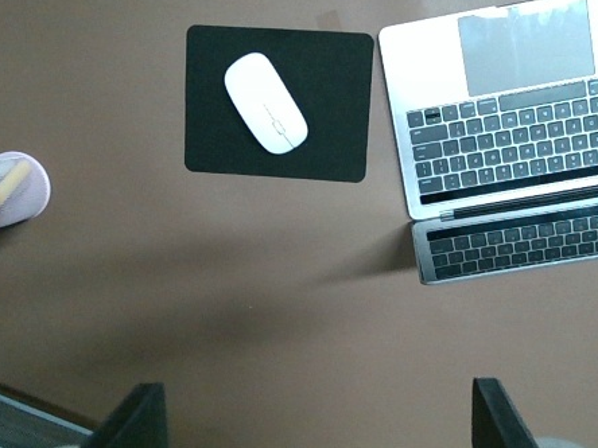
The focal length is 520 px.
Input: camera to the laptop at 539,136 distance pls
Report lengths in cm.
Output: 52.9 centimetres.
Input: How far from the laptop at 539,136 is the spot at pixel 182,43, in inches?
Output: 15.8 inches.
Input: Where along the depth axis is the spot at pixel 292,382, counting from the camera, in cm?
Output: 64.2 centimetres.
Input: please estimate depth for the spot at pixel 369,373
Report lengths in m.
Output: 0.623 metres.
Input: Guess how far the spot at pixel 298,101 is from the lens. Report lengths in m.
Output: 0.571 metres.
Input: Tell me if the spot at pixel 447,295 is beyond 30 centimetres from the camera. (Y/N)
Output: Y.
